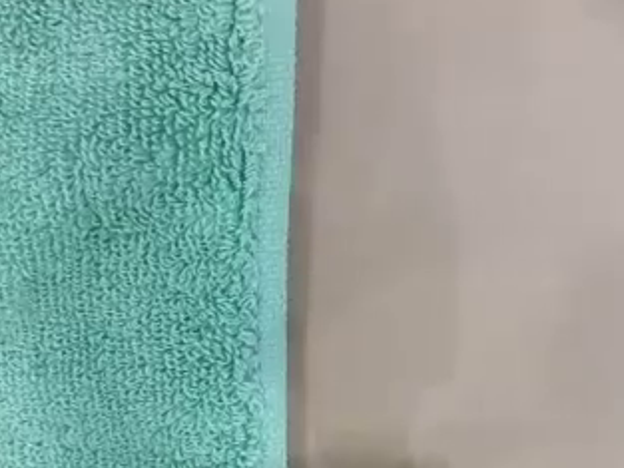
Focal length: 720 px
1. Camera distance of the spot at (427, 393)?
14.1 centimeters.
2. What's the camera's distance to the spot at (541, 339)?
14.1 centimeters.
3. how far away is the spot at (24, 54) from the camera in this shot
11.8 centimeters.
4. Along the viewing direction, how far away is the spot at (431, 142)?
13.0 centimeters.
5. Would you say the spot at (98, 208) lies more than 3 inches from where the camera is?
Yes.
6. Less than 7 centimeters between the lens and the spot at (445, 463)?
No.
